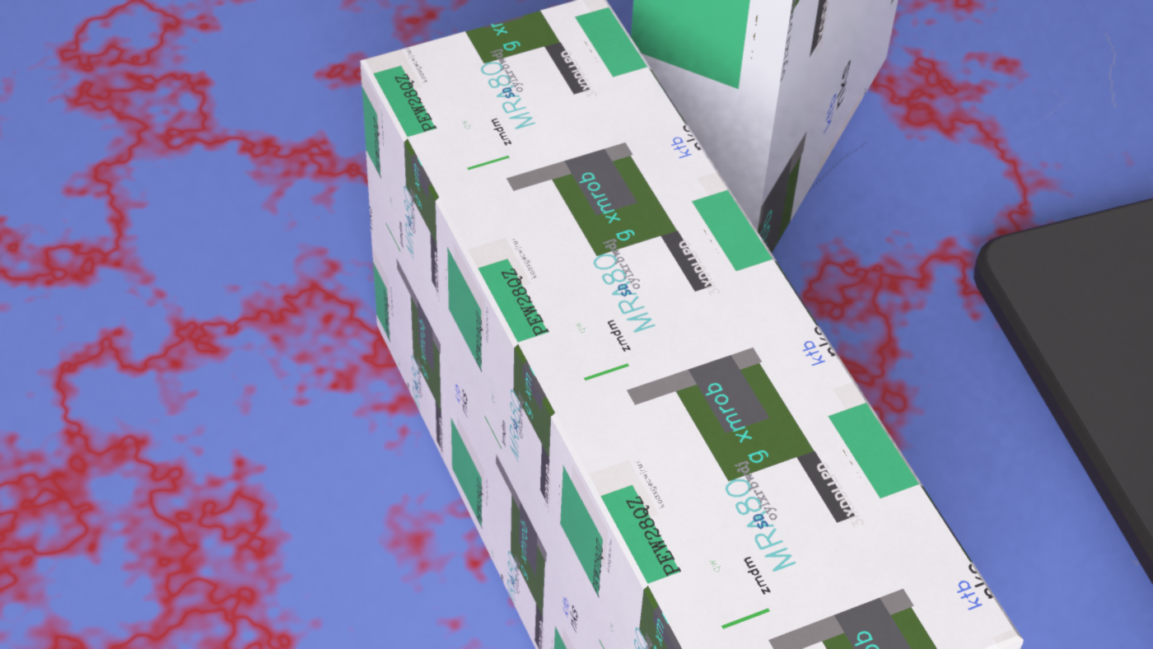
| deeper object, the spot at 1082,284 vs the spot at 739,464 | The spot at 1082,284. |
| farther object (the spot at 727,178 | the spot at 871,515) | The spot at 727,178. |
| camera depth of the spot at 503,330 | 15.2 inches. |
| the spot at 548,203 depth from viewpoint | 15.9 inches. |
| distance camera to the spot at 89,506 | 18.1 inches. |
